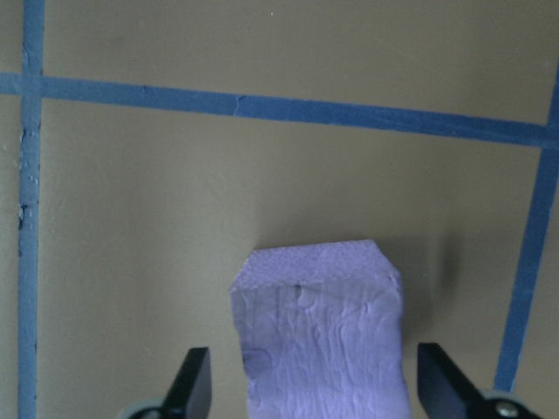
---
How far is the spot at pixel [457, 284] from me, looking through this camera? 18.9 centimetres.
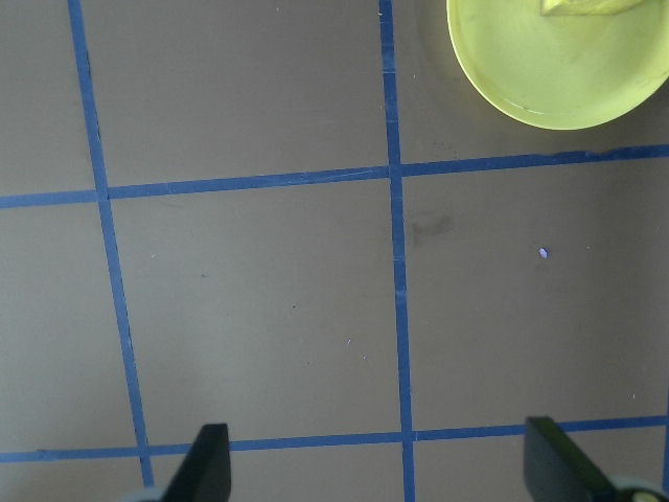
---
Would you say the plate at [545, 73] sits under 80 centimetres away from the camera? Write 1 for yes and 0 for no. 1
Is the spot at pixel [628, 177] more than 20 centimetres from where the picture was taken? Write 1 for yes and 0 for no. 1
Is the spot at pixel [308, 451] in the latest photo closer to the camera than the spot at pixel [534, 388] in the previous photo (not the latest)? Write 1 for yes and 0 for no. 0
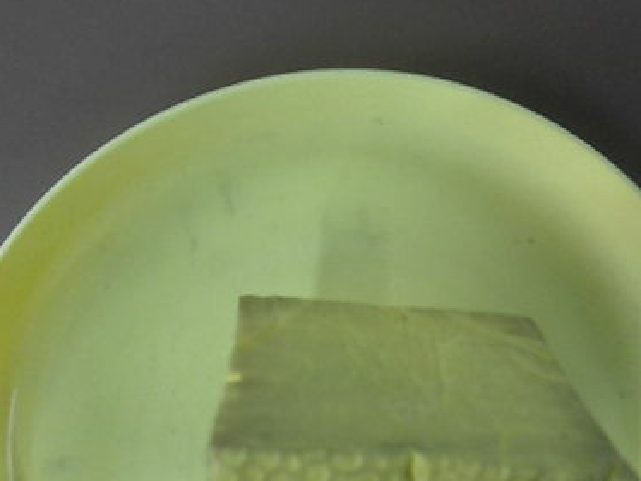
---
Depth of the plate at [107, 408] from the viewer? 19.0 centimetres.
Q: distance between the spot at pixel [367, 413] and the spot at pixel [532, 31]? 11.0 centimetres.
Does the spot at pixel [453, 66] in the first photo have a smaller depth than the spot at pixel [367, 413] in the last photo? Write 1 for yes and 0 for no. 0
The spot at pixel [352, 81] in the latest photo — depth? 17.4 centimetres.
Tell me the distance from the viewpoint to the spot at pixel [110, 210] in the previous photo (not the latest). 40.9 centimetres.
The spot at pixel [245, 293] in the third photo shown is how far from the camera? 18.9 centimetres.
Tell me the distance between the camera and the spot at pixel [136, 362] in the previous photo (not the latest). 43.7 centimetres.
